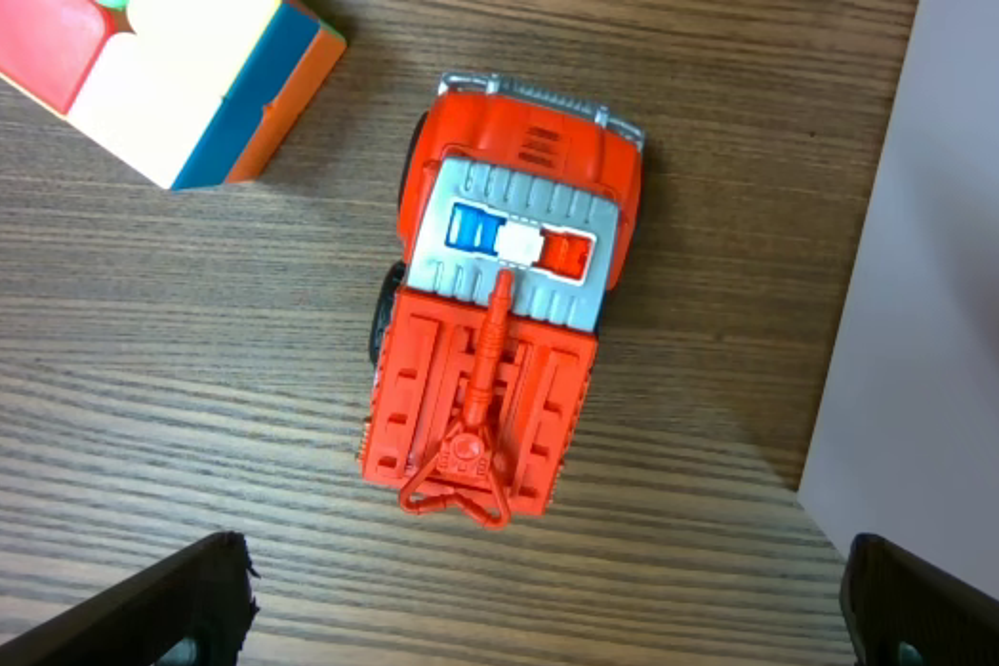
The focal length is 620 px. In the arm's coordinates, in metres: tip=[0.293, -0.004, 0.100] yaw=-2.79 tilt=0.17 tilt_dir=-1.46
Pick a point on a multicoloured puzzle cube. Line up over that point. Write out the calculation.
Multicoloured puzzle cube: at (182, 77)
Spot straight below the gripper: (538, 443)
Error right in the picture ≈ -0.075 m
Error up in the picture ≈ 0.077 m
Picture right, in the arm's axes = (cos(yaw), sin(yaw)) = (cos(-2.79), sin(-2.79)) = (-0.939, -0.344)
Picture up, in the arm's axes = (-sin(yaw), cos(yaw)) = (0.344, -0.939)
Move = error right · picture right + error up · picture up = -0.075 · (-0.939, -0.344) + 0.077 · (0.344, -0.939) = (0.097, -0.047) m
Goal = tip + move = (0.293, -0.004) + (0.097, -0.047) = (0.390, -0.051) m
Length of the move = √(0.097² + (-0.047)²) = 0.108 m
Lined up already (within 0.02 m)? 0.108 ≥ 0.02, so no
